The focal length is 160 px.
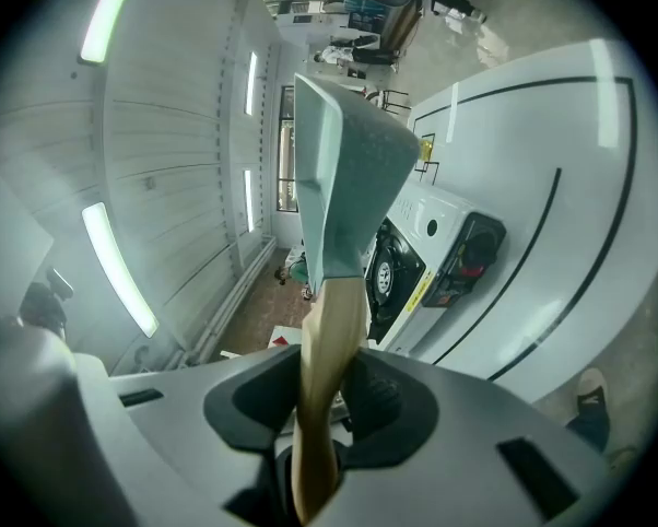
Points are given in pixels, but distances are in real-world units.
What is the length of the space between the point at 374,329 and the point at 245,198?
3298mm

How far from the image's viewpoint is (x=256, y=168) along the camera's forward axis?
11.287ft

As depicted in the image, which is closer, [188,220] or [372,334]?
[372,334]

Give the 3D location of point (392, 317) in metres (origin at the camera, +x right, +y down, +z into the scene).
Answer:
(0.114, 0.096, 0.276)

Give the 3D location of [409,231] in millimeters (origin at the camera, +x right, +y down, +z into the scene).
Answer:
(125, -50, 240)

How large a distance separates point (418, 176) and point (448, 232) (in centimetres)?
28.1

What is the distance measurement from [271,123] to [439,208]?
476.4cm

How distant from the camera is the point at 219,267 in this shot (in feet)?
9.013

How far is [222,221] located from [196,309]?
1629 mm

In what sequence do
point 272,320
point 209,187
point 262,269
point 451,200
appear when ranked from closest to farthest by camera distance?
point 451,200, point 209,187, point 272,320, point 262,269

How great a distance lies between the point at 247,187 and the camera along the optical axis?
2.724 m

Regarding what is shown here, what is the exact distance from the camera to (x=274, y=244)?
4.699 meters

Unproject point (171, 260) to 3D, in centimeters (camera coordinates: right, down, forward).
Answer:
(-198.0, -4.3, 157.9)

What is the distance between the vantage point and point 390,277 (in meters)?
0.296

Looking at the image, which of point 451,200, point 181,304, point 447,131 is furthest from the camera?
point 181,304

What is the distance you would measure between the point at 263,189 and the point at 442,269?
4.610 m

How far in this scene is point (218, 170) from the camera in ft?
7.357

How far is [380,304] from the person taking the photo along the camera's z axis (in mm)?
324

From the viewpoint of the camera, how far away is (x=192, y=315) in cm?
201.3

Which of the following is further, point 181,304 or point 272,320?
point 272,320

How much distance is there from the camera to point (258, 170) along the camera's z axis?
140.74 inches

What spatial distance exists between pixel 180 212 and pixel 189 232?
0.323m

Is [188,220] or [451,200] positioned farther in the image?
[188,220]
